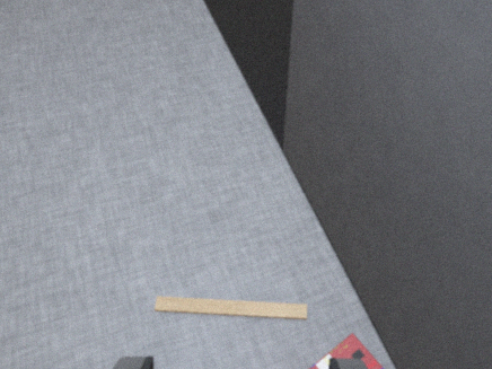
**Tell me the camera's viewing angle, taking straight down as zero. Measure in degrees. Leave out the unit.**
36

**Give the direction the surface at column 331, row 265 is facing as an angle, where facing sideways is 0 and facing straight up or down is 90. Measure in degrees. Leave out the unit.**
90

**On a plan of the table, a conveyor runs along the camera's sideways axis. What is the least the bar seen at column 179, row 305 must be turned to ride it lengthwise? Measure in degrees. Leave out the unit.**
4

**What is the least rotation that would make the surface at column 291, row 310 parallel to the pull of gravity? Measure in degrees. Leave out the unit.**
89

